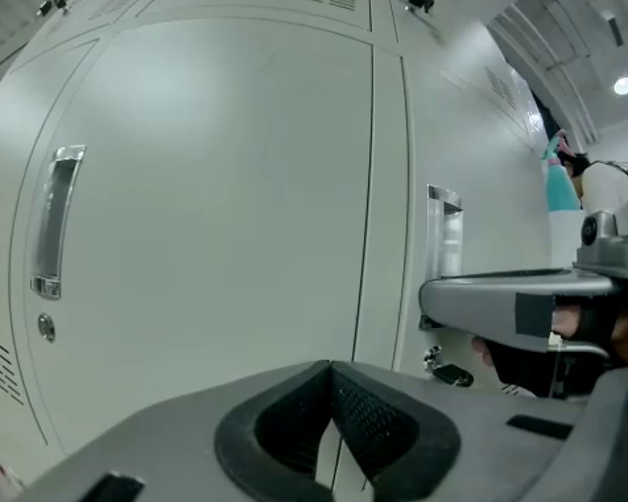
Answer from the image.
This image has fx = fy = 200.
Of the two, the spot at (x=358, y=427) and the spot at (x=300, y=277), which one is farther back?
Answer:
spot at (x=300, y=277)
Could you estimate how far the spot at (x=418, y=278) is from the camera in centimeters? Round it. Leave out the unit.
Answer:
13
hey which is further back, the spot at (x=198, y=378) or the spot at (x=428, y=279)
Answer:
spot at (x=428, y=279)
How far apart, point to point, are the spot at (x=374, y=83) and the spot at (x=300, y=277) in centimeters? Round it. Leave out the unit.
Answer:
16
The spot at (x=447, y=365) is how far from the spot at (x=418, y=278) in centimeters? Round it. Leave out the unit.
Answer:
9
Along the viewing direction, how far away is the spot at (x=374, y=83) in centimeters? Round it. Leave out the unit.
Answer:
13
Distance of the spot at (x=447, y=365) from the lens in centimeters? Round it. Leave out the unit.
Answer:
14
